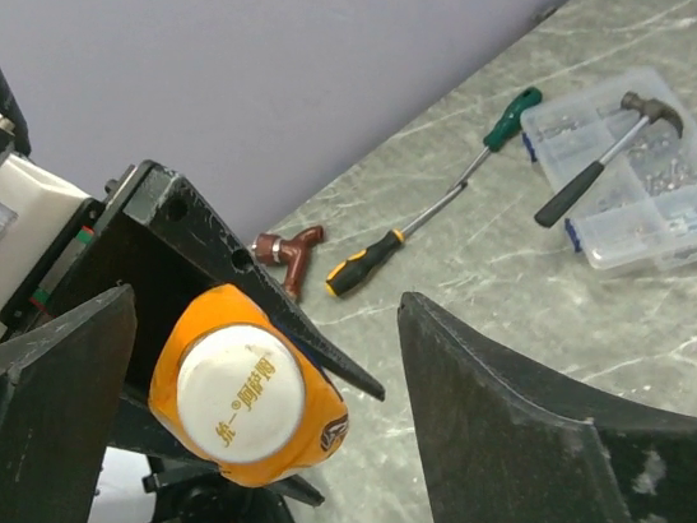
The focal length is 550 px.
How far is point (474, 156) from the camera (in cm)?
65.0
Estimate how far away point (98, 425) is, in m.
0.122
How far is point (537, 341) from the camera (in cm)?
51.2
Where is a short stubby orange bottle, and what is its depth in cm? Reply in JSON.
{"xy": [242, 398], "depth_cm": 14.6}
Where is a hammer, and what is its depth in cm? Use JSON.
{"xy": [655, 111], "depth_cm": 51.7}
